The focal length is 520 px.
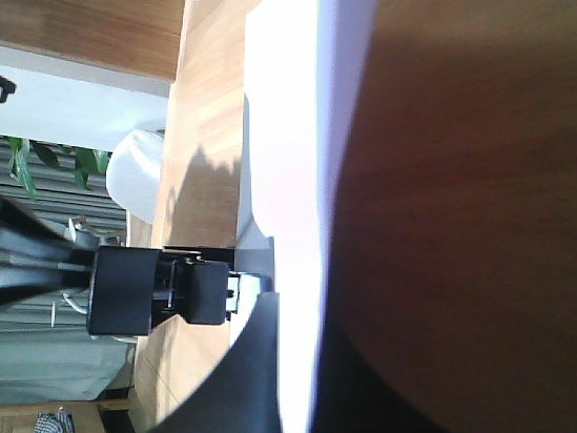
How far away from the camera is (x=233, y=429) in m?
0.067

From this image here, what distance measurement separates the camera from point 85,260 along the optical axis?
19.6cm

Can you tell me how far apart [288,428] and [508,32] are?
0.125 m

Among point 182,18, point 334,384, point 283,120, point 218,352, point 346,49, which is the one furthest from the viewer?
point 182,18

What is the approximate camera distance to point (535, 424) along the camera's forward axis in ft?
0.428

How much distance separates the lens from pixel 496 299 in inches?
5.66

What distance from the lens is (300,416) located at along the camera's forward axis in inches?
2.89

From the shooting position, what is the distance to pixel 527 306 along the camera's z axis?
13.5cm

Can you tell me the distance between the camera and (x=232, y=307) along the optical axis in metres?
0.216

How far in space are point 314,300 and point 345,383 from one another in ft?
0.088

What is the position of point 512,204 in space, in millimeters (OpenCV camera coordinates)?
(60, -3, 142)

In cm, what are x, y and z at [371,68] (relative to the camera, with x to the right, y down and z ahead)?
(3.2, -5.7, 20.2)

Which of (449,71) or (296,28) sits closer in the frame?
(296,28)

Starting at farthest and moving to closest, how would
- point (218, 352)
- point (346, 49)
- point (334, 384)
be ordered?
point (218, 352), point (346, 49), point (334, 384)

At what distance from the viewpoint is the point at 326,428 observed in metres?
0.068

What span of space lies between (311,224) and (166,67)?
0.442 meters

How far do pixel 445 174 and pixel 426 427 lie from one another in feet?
0.354

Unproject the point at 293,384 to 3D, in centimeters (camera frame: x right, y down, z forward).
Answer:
(0.1, 2.8, 8.9)

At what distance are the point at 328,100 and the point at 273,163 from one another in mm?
111

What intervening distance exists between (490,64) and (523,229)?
0.161 feet

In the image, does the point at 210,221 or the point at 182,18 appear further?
the point at 182,18

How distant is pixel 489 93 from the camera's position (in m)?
0.151

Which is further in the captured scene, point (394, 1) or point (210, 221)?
point (210, 221)
